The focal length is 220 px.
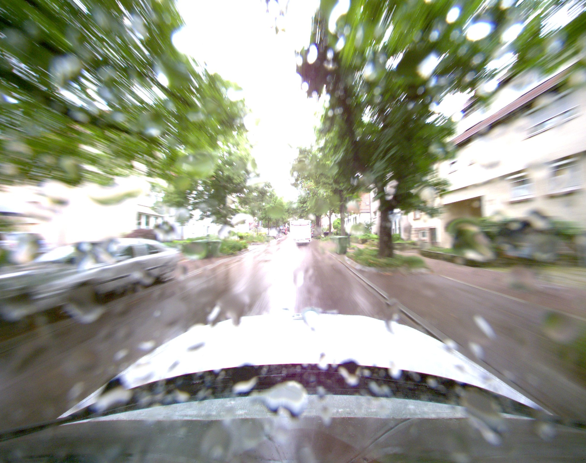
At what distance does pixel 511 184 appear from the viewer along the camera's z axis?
35.5ft

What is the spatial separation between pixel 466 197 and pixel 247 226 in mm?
47133

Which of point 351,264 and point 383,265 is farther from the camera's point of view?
point 351,264

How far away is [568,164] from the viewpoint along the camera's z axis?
8.62 m

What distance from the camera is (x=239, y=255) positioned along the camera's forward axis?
14.7m

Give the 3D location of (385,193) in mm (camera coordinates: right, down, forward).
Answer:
(3213, -1327, 7998)

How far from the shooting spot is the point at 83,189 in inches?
257

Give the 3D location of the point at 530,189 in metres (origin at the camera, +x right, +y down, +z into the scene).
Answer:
(10.57, -1.83, 9.92)

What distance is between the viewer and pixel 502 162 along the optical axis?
11.1 metres

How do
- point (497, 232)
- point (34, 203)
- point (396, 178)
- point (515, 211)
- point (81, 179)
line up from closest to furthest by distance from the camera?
point (497, 232)
point (81, 179)
point (396, 178)
point (515, 211)
point (34, 203)

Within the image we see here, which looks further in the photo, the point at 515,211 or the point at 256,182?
the point at 256,182

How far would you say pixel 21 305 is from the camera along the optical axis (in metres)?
3.60

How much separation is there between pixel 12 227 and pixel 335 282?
396 inches

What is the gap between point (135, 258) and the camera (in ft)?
18.6

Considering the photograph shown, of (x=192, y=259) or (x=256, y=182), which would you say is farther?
(x=256, y=182)

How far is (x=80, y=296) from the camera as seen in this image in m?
4.29

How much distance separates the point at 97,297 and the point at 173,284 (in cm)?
206

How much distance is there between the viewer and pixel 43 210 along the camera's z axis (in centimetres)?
1290

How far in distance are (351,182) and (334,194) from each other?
8183 millimetres

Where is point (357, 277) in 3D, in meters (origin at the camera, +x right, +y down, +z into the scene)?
(1.96, 1.49, 7.09)

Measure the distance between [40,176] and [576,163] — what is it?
1787cm

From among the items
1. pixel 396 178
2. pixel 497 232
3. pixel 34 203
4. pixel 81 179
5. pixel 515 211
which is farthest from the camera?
pixel 34 203

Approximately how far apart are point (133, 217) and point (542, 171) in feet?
80.1
